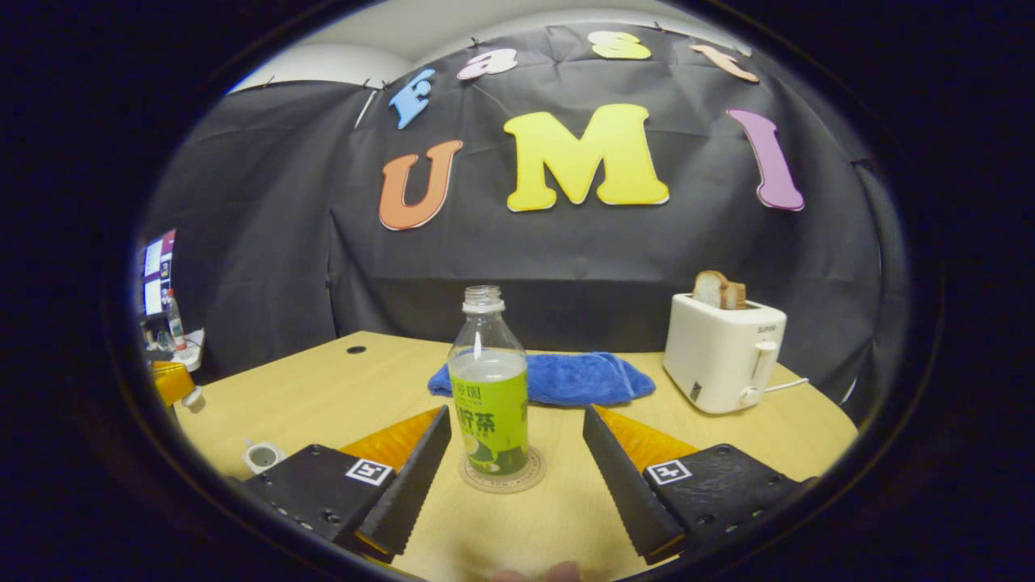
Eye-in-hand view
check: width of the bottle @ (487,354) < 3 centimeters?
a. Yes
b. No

b

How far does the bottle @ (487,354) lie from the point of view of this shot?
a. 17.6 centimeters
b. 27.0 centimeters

a

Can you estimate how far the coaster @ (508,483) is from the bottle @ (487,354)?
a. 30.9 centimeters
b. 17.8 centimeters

b

